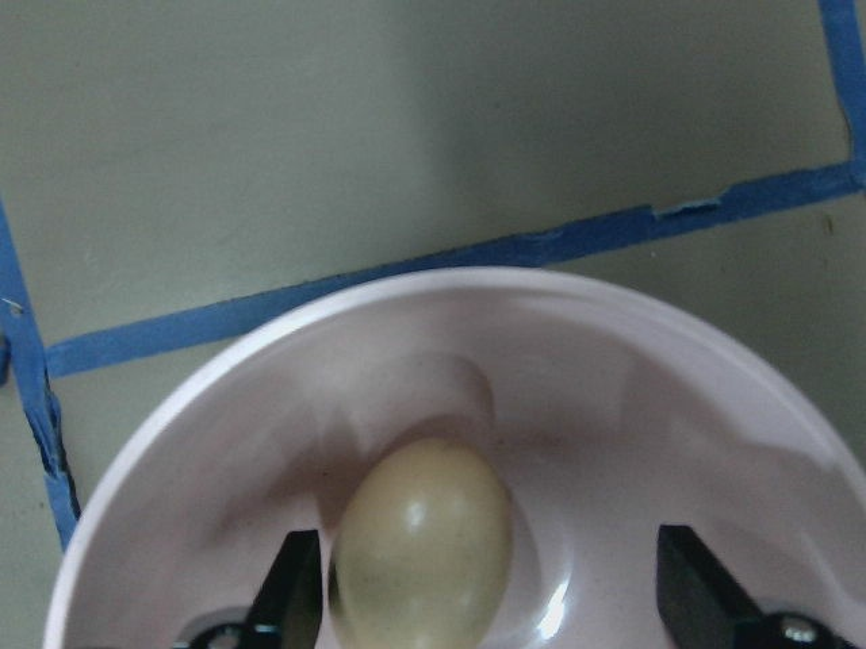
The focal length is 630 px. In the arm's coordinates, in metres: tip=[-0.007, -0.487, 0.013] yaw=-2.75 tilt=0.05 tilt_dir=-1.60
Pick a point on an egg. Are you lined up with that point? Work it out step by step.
Egg: pixel (420, 540)
Where the gripper would land: (485, 551)
Gap right in the picture ≈ -0.016 m
Gap up in the picture ≈ 0.011 m
Picture right, in the arm's axes = (cos(yaw), sin(yaw)) = (cos(-2.75), sin(-2.75)) = (-0.924, -0.382)
Picture up, in the arm's axes = (-sin(yaw), cos(yaw)) = (0.382, -0.924)
Move = gap right × picture right + gap up × picture up = -0.016 × (-0.924, -0.382) + 0.011 × (0.382, -0.924) = (0.019, -0.004) m
Target = tip + move = (-0.007, -0.487) + (0.019, -0.004) = (0.012, -0.491) m
Distance to move = √(0.019² + (-0.004)²) = 0.019 m
Lined up (within 0.02 m)? 0.019 < 0.02, so yes
